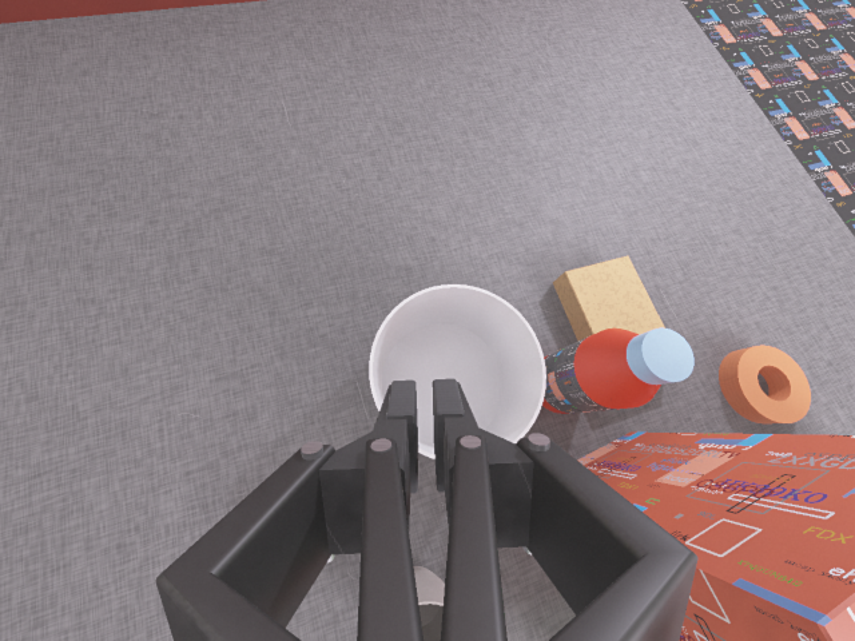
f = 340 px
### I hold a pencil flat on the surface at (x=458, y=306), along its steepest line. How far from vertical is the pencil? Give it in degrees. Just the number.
3

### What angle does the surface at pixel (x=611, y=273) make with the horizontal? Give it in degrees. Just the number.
0

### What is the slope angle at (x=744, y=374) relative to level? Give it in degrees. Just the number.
2

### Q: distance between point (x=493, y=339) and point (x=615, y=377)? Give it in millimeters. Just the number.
103

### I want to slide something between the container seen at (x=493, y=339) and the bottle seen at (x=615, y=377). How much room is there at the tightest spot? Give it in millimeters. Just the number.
22

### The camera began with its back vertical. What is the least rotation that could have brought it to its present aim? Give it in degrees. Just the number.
72

